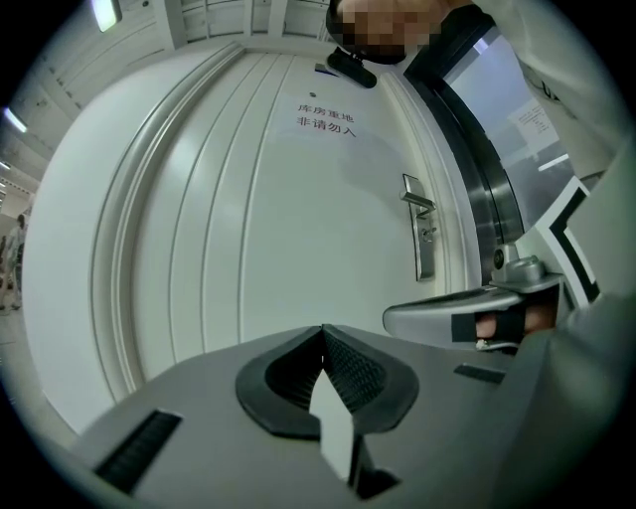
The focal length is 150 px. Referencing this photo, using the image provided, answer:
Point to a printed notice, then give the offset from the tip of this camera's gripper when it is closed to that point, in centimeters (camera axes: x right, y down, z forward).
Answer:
[325, 121], offset (1.4, -46.0, 26.5)

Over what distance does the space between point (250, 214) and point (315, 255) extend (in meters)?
0.16

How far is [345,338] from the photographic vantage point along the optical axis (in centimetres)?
8.3

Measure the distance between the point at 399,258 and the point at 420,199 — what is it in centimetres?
16.2

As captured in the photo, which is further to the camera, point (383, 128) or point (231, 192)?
point (383, 128)

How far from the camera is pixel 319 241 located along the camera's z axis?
1.038ft

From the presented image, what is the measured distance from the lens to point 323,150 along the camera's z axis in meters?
0.35

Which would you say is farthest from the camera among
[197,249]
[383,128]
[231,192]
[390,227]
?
[383,128]

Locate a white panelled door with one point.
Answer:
[277,229]

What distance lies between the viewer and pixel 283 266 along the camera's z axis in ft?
0.96

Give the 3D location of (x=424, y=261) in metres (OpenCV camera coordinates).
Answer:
(0.302, 0.024, 0.374)

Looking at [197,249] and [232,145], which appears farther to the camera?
[232,145]

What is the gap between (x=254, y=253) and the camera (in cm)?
28.2

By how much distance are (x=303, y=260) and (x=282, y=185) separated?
176 mm

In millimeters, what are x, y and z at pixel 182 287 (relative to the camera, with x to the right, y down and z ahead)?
(-270, 68, 235)

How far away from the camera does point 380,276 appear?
0.34 m

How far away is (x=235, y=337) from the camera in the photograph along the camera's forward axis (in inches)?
9.75

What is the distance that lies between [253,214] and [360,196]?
0.26m

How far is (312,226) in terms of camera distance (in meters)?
0.32
